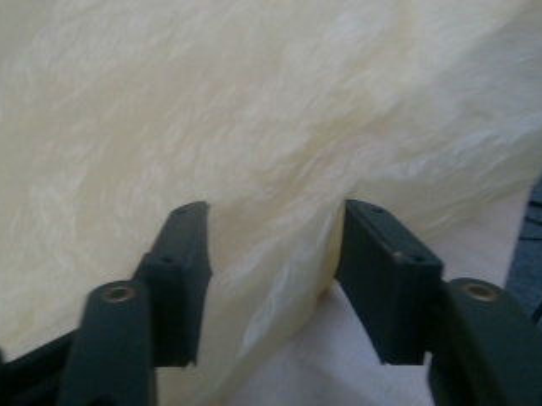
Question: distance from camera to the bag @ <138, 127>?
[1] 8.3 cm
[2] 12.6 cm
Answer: 2

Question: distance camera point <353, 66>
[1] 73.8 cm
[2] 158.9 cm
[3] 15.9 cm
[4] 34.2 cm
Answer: 3

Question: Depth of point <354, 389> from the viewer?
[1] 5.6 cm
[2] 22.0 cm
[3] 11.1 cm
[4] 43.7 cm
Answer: 3

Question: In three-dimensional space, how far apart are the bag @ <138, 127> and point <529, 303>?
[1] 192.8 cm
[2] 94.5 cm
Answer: 2

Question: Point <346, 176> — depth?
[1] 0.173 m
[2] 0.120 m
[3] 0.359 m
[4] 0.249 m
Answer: 2

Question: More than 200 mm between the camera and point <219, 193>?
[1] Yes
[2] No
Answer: 2

